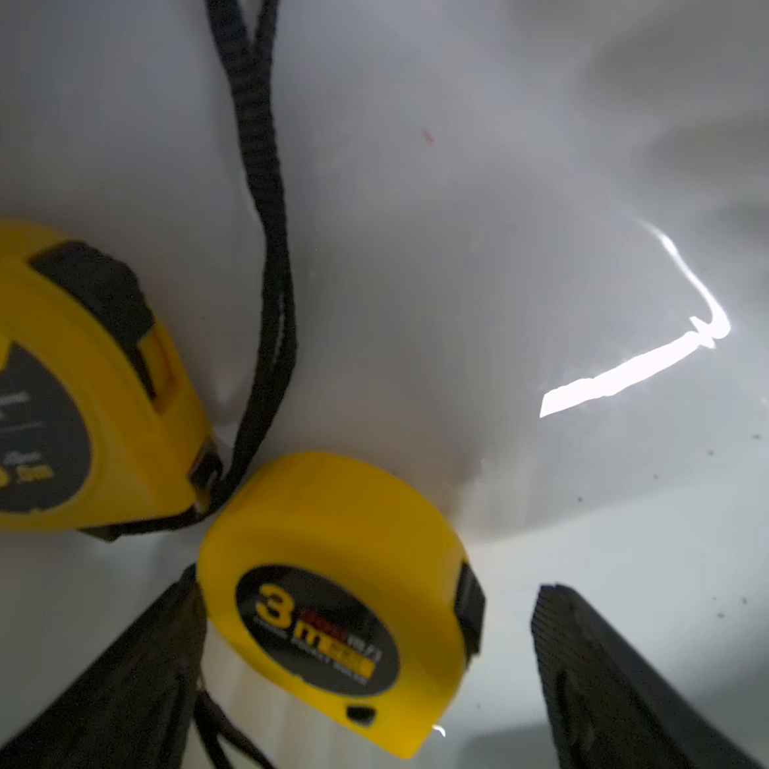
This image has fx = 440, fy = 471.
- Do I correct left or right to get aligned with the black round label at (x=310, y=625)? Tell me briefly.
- Pretty sure it's left.
